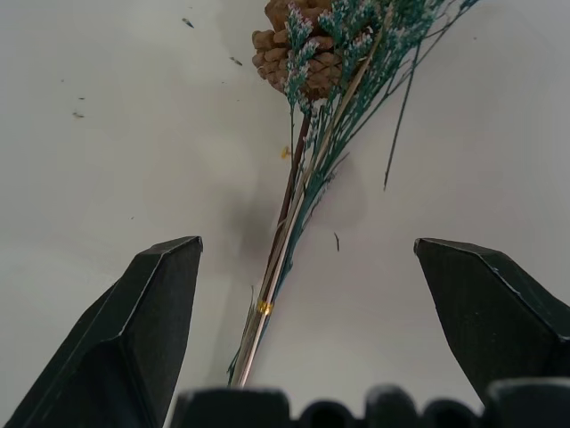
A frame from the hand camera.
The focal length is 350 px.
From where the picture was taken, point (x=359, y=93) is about 0.124 m away.
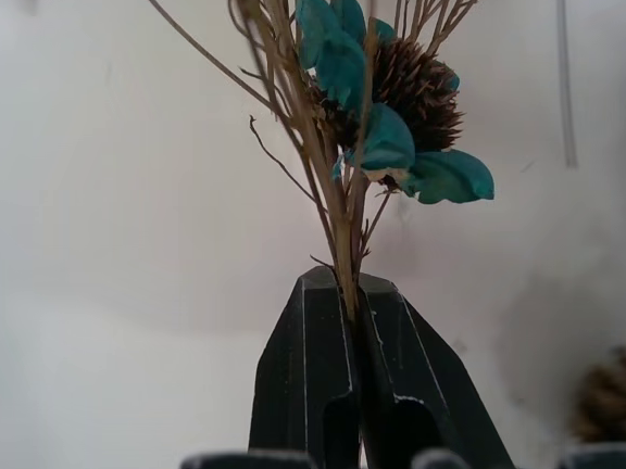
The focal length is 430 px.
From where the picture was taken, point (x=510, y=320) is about 0.160 m away.
